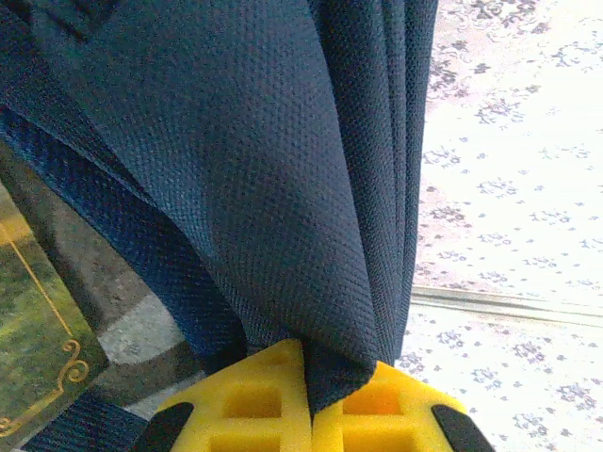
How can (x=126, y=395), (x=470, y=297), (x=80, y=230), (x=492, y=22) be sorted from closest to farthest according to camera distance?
(x=80, y=230) → (x=126, y=395) → (x=492, y=22) → (x=470, y=297)

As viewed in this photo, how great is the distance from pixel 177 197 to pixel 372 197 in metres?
0.052

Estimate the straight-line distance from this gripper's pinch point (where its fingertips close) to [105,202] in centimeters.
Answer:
8.5

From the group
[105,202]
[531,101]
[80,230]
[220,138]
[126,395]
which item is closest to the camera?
[220,138]

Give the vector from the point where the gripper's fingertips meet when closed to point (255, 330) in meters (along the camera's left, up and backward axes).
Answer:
(0.014, 0.008, -0.003)

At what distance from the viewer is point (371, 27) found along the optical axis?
3.57 inches

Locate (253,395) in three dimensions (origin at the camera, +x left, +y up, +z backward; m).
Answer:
(0.010, -0.033, -0.071)

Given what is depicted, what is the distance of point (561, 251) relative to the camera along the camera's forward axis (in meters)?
0.539

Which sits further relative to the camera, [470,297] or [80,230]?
[470,297]

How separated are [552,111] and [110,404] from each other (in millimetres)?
443

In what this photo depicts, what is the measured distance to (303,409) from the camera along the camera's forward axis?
0.061 meters

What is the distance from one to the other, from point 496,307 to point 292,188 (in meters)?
0.732

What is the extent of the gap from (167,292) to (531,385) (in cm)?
68.9

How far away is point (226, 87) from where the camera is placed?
0.066 metres

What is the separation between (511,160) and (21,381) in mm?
477

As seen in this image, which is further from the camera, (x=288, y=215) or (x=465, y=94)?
(x=465, y=94)

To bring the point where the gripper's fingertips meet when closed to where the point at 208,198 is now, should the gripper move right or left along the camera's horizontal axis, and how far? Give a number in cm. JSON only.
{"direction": "left", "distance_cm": 2.1}

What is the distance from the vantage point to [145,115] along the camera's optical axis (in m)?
0.071

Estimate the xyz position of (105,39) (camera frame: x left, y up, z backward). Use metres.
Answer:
(0.038, 0.036, -0.070)

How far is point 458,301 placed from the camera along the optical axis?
0.718m

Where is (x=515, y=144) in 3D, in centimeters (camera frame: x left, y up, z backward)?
(-23.7, 9.3, -41.5)

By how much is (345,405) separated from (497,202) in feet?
1.643

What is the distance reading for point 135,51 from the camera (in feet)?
0.221

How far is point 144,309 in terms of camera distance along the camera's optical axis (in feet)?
0.636

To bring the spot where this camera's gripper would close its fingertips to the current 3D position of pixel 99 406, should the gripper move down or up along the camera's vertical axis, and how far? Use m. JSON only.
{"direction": "down", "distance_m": 0.049}

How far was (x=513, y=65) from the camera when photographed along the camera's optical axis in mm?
345
